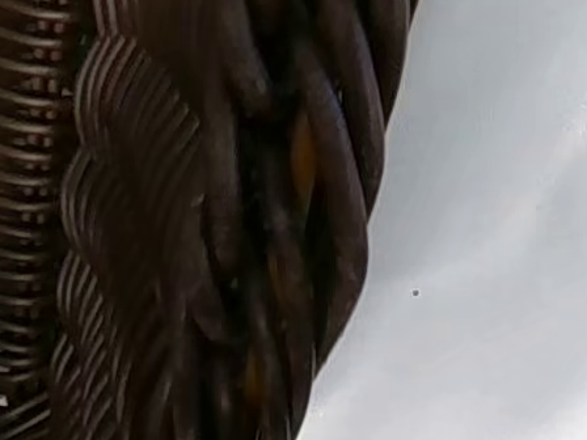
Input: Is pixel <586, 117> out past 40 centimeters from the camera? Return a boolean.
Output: false
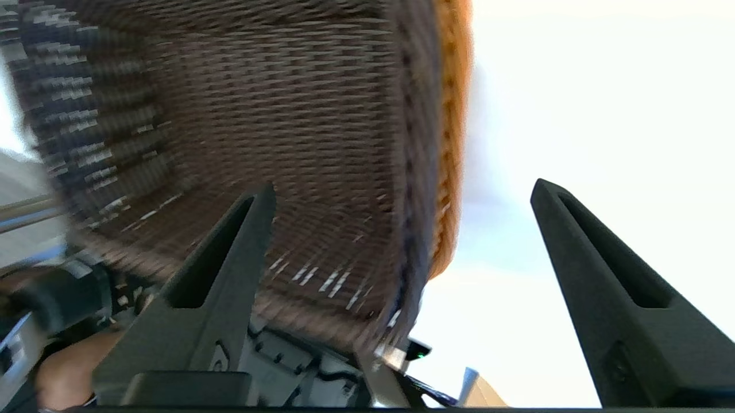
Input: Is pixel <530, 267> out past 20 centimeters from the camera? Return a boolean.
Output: true
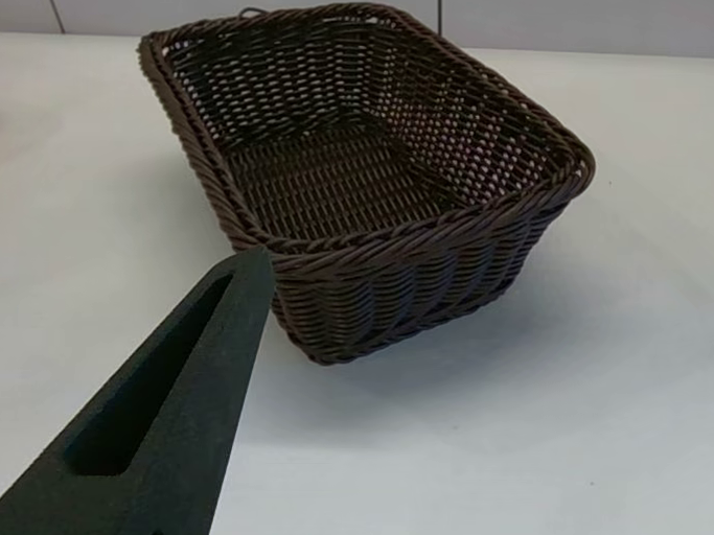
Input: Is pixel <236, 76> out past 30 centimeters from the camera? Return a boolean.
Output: true
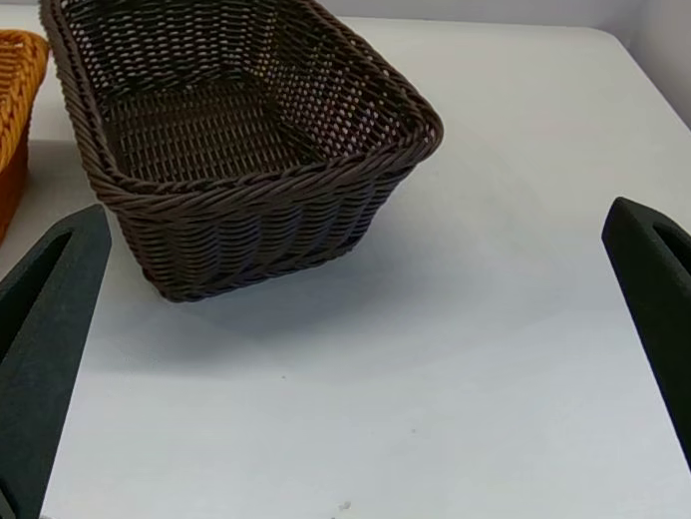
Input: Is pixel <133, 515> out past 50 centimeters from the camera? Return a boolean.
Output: false
